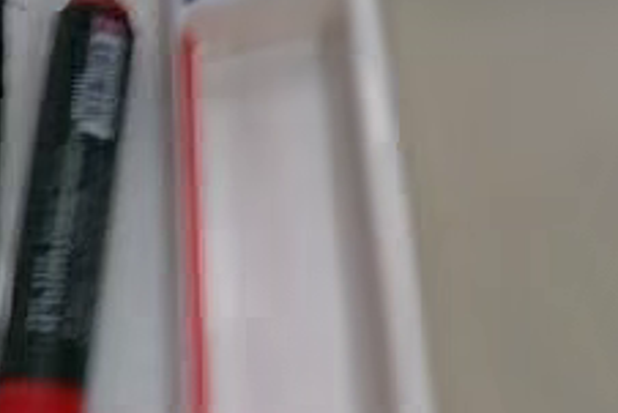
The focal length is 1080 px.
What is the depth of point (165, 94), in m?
0.203
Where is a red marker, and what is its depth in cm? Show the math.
Position in the image: (45, 313)
Edges: (16, 279), (99, 291)
Size in pixels = √((99 - 16)² + (291 - 279)²) = 84 px
Actual size ≈ 1.4 cm
Depth = focal length · actual size / size in pixels = 1080 · 1.4 / 84 = 18.0 cm
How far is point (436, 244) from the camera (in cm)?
18.1
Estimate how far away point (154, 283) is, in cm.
18.7
